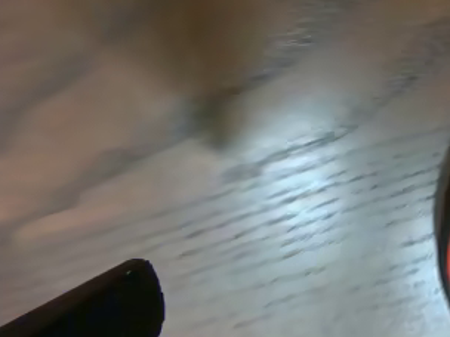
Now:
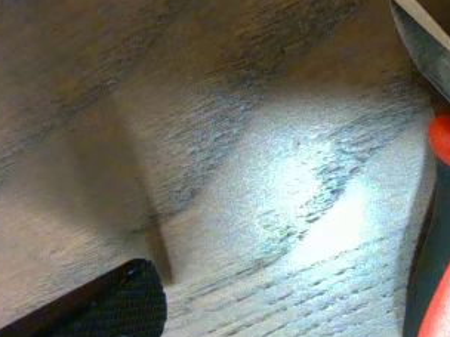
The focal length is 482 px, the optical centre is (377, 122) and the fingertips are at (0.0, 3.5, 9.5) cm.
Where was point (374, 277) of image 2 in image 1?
[423, 164]
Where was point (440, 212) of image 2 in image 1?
out of view
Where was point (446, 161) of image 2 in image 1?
out of view
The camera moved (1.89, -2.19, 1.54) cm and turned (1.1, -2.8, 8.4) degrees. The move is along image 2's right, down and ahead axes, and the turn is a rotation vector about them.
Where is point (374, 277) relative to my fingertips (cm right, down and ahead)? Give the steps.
Same point in image 1: (423, 164)
Lens distortion: small
With the camera's turn undone = (423, 164) rotated by (-1.1, 2.8, -8.4) degrees = (453, 165)
Disparity in y = 165 - 277 = -112 px
Pixels from centre = 165 - 122 = 43 px
Depth = (focal length * move down - pixels from centre * move ahead) / disparity = (482 * (-2.19) - 43 * 1.54) / (-112) = (-1055.58 - 66.22) / (-112) = -1121.8 / (-112) = 10.0 cm
Right of the camera = (x - centre x) * depth / focal length = (374 - 377) * 10.0 / 482 = -0.1 cm
Down from the camera = (y - centre y) * depth / focal length = (277 - 122) * 10.0 / 482 = 3.2 cm
Offset = (right, down, depth) - fingertips = (-0.1, 3.2, 10.0) - (0.0, 3.5, 9.5) = (-0.1, -0.3, 0.5) cm
If I closed now, would that point be between the fingertips? maybe
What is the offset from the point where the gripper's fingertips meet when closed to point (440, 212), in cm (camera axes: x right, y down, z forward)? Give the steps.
Same point in image 1: out of view, so can't triangulate
Estimated depth ~ 8.3 cm
Right of the camera = (x - centre x) * depth / focal length = (440 - 377) * 8.3 / 482 = 1.1 cm
Down from the camera = (y - centre y) * depth / focal length = (212 - 122) * 8.3 / 482 = 1.5 cm
Offset = (right, down, depth) - fingertips = (1.1, 1.5, 8.3) - (0.0, 3.5, 9.5) = (1.1, -2.0, -1.2) cm
If I closed now, would that point be between the fingertips? no
